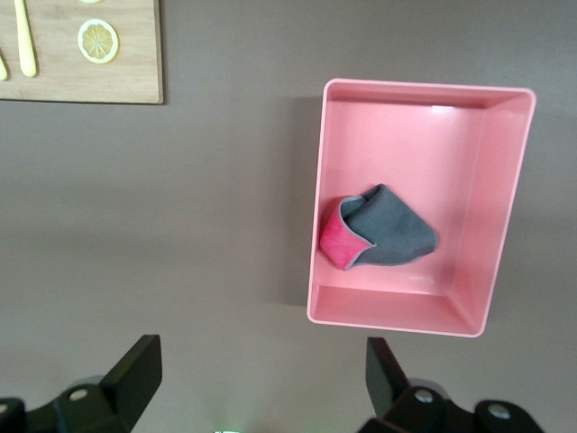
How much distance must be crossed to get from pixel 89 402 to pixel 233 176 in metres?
0.466

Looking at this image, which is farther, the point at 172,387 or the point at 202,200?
the point at 172,387

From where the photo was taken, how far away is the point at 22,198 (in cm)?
58.9

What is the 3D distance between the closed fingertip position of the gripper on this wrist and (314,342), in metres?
0.479

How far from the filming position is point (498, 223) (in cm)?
45.0

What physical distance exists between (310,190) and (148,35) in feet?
1.073

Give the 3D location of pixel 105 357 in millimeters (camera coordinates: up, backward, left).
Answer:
(-266, -658, 353)

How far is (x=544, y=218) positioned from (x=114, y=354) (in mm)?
772

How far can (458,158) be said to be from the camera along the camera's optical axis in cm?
51.6

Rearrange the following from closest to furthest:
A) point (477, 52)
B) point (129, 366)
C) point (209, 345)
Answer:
point (129, 366)
point (477, 52)
point (209, 345)

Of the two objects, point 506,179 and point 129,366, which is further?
point 506,179

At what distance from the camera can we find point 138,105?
53.5 cm

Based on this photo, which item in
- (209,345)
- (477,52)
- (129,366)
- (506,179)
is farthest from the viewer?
(209,345)

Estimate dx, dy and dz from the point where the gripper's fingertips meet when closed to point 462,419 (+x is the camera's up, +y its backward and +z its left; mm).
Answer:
(1, 63, -61)

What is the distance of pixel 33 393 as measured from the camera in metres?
0.693

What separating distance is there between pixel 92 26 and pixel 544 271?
2.556 feet

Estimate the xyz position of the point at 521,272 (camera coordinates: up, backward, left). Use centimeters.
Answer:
(-8.7, -54.9, -36.6)

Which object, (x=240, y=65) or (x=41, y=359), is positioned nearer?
(x=240, y=65)

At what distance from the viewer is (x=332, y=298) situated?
0.550m

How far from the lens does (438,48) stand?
1.575ft

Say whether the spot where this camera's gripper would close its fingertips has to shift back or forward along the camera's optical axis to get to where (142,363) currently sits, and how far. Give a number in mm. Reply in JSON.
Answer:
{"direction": "back", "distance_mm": 34}

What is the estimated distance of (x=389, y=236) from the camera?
1.712 feet

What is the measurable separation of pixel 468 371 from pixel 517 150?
0.393m

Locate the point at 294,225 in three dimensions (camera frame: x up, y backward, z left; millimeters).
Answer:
(-13, -565, -6)

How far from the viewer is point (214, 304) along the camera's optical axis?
610 mm

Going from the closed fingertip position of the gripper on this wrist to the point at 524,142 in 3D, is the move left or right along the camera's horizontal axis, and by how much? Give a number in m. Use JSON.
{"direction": "right", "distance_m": 0.288}

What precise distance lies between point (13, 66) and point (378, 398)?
0.668 metres
